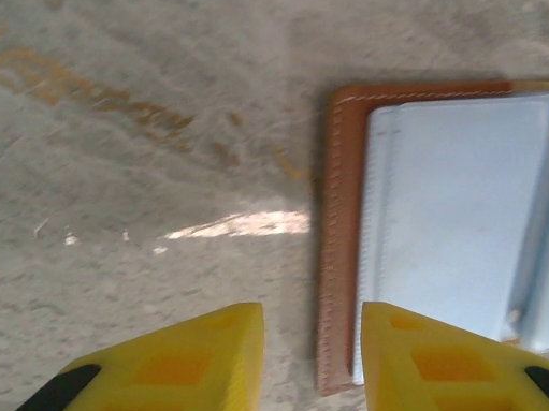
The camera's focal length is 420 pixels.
Query: lateral/vertical alignment correction for the wallet at pixel (535, 128)
Result: right: 0.071 m, then up: 0.025 m
Query: how far do the fingers have to go forward to get to the wallet at pixel (535, 128)
Result: 0.058 m
